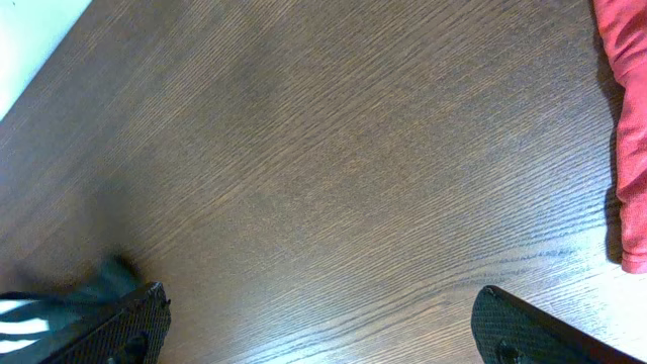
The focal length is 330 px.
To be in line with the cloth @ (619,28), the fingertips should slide one hundred eighty-one millimetres right.
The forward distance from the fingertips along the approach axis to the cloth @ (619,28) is one hundred forty-nine millimetres.
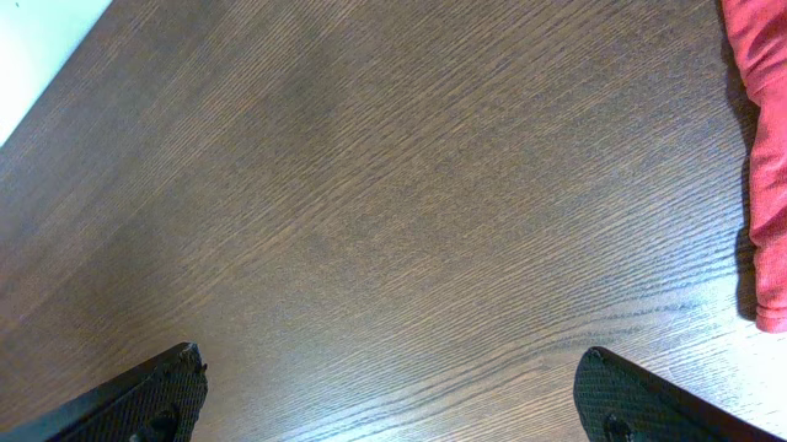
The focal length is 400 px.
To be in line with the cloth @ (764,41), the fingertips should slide one hundred eighty-six millimetres right.
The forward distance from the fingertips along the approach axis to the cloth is one hundred forty-seven millimetres.
